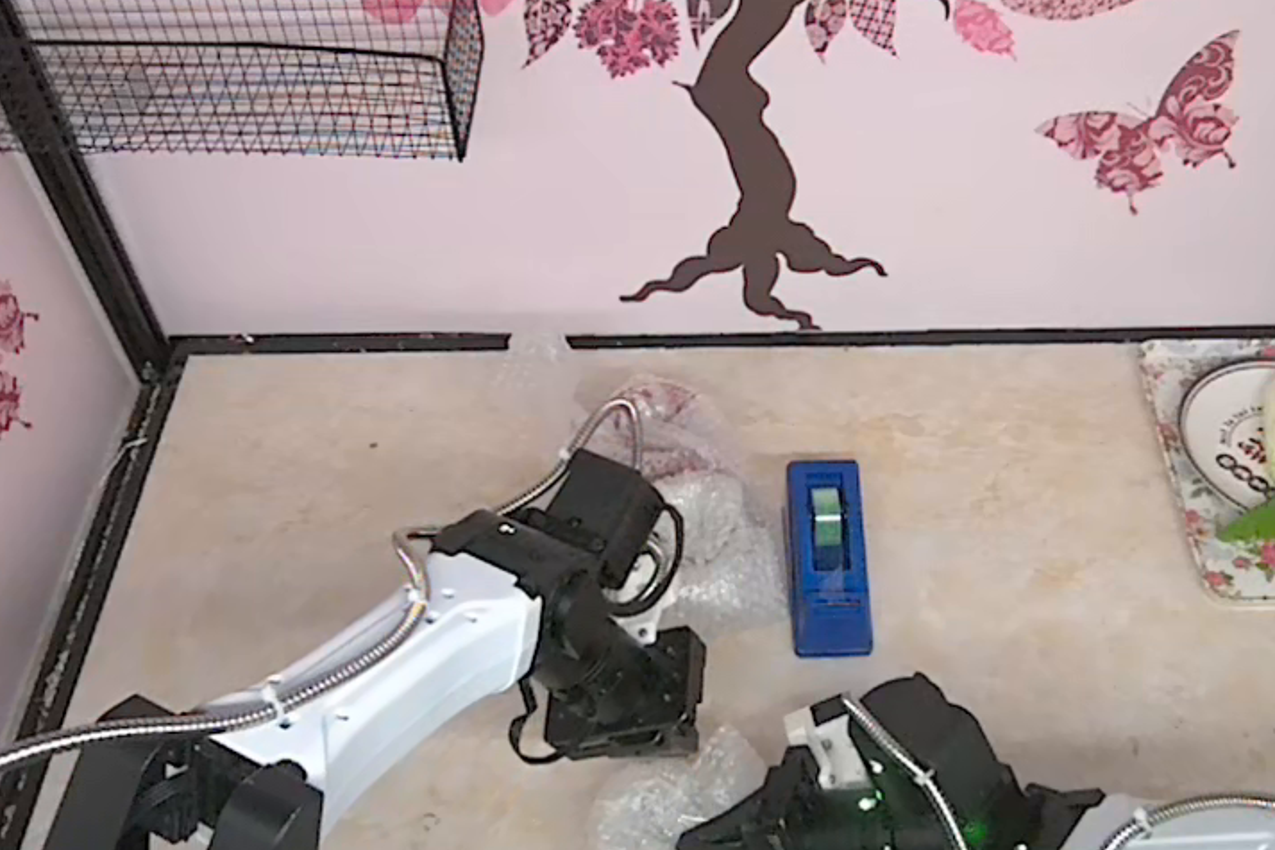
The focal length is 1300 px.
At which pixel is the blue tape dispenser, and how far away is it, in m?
(832, 569), 1.001 m
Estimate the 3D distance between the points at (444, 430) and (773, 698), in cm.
39.1
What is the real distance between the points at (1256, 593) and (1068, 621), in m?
0.155
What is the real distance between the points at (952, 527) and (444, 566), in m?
0.573
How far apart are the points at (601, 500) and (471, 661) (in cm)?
16.1
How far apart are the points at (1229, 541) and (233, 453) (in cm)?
85.7
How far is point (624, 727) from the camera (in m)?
0.787
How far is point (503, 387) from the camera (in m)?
1.070
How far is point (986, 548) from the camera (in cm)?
108.6
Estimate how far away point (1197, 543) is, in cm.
107.4
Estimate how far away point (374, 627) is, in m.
0.574
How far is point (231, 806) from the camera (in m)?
0.463
